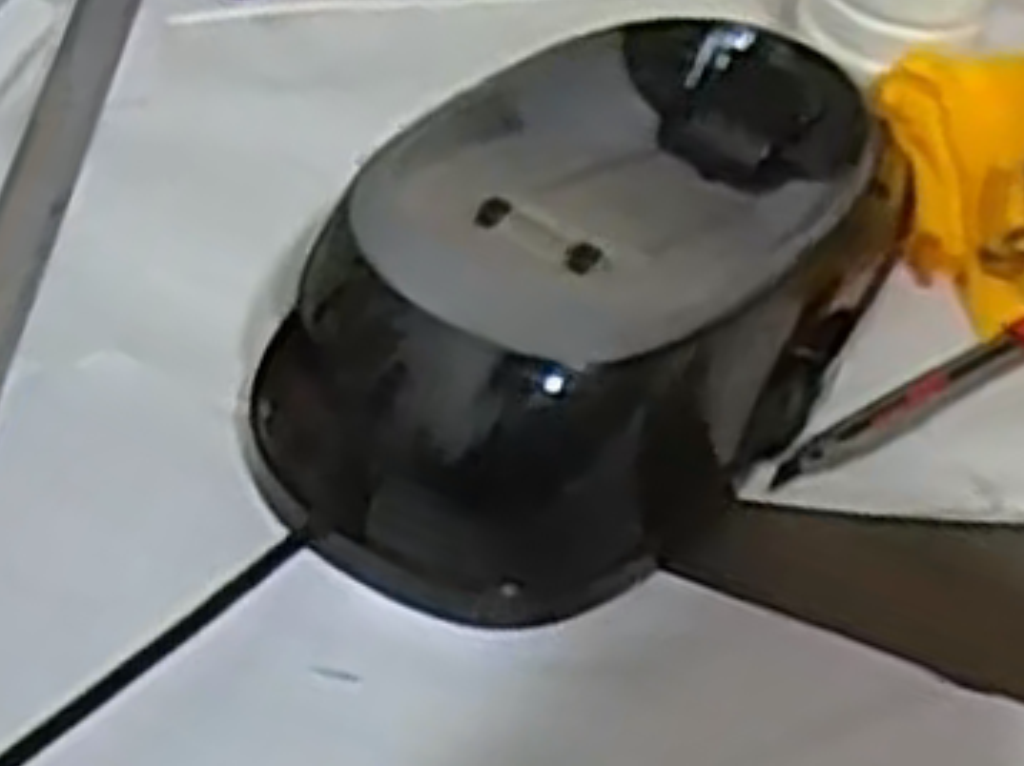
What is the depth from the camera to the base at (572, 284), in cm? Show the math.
Opposite edges: (740, 21), (412, 608)
Real size across the view ≈ 23.5 cm
Size in the image = √((740 - 412)² + (608 - 21)²) = 672 px
Focal length ≈ 1970 px
Depth = focal length × real size / size in the image = 1970 × 23.5 / 672 = 68.9 cm
